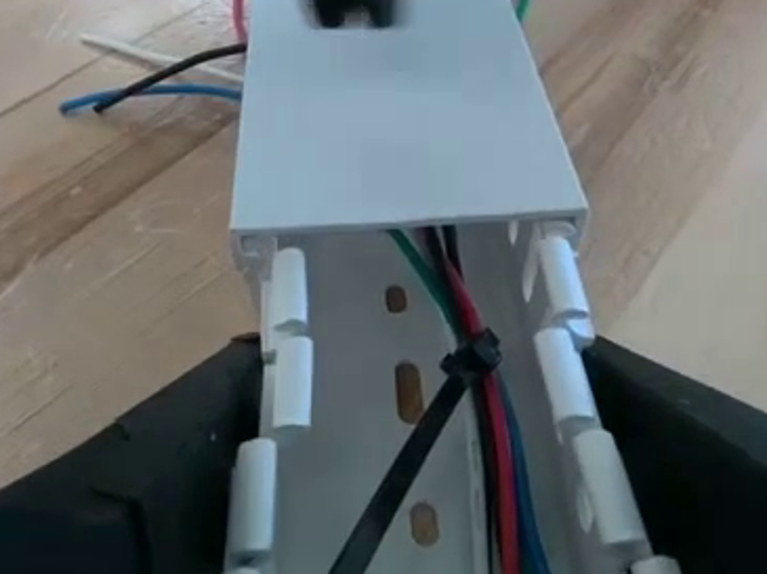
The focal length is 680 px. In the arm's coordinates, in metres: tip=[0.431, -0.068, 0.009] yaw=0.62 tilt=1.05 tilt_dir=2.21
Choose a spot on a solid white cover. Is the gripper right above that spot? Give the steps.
Solid white cover: at (394, 80)
Going straight down, the gripper lands at: (426, 422)
Error right in the image ≈ -0.004 m
Error up in the image ≈ 0.041 m
Image right, in the arm's axes = (cos(yaw), sin(yaw)) = (cos(0.62), sin(0.62)) = (0.814, 0.581)
Image up, in the arm's axes = (-sin(yaw), cos(yaw)) = (-0.581, 0.814)
Move = error right × image right + error up × image up = -0.004 × (0.814, 0.581) + 0.041 × (-0.581, 0.814) = (-0.027, 0.031) m
Target = tip + move = (0.431, -0.068) + (-0.027, 0.031) = (0.404, -0.037) m
Length of the move = √((-0.027)² + 0.031²) = 0.041 m
Lined up (within 0.02 m)? 0.041 ≥ 0.02, so no
